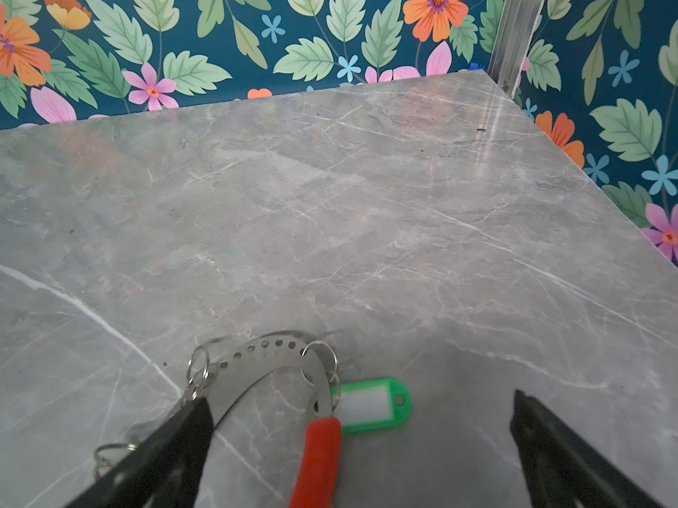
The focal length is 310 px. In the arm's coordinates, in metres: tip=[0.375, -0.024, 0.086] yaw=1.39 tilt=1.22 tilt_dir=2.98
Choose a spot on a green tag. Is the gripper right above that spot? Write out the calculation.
Green tag: pixel (372, 407)
Where the gripper would land: (367, 460)
Offset right in the picture ≈ 0.003 m
Offset up in the picture ≈ 0.021 m
Picture right, in the arm's axes = (cos(yaw), sin(yaw)) = (cos(1.39), sin(1.39)) = (0.180, 0.984)
Picture up, in the arm's axes = (-sin(yaw), cos(yaw)) = (-0.984, 0.180)
Move = offset right × picture right + offset up × picture up = 0.003 × (0.180, 0.984) + 0.021 × (-0.984, 0.180) = (-0.020, 0.007) m
Target = tip + move = (0.375, -0.024) + (-0.020, 0.007) = (0.355, -0.017) m
Distance to move = √((-0.020)² + 0.007²) = 0.021 m
Lined up (within 0.02 m)? 0.021 ≥ 0.02, so no
